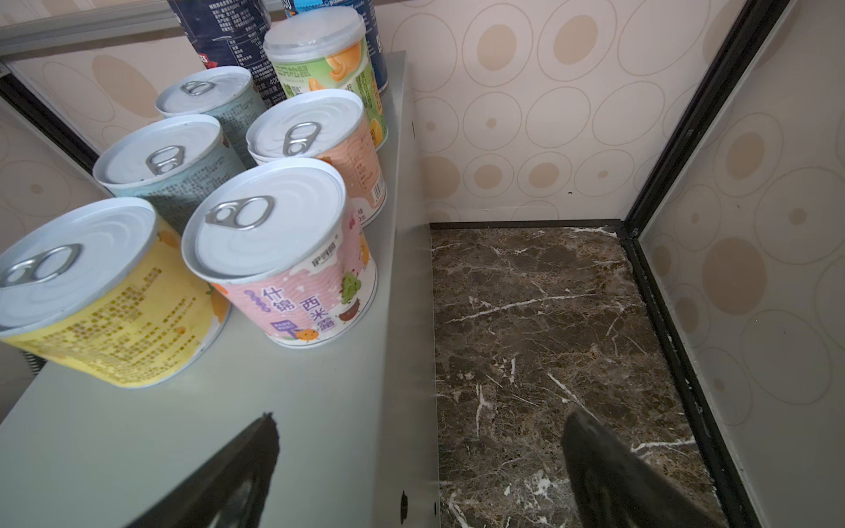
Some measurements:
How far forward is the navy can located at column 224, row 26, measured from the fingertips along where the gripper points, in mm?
257 mm
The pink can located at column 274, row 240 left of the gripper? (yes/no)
yes
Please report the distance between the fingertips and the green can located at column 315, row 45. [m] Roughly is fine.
0.22 m
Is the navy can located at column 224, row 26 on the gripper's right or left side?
left
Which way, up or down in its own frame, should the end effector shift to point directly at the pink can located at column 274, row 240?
up
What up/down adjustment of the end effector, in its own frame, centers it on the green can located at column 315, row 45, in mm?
up by 121 mm
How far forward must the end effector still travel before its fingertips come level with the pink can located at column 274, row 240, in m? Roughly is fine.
0.06 m
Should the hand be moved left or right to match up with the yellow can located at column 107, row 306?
left
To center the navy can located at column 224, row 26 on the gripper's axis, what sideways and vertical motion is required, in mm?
left by 169 mm / up by 145 mm
